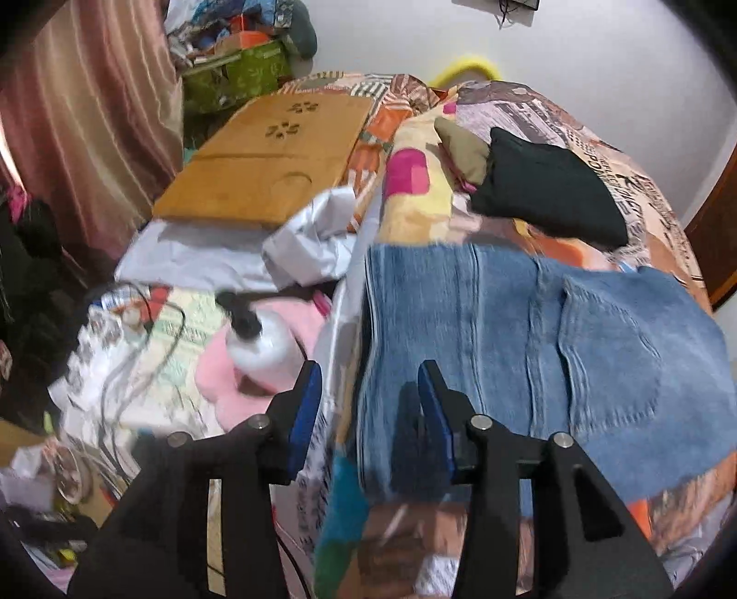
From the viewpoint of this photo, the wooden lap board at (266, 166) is 17.1 inches away.
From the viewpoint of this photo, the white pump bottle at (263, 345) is 9.9 inches away.
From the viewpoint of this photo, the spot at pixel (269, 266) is 15.4 inches away.
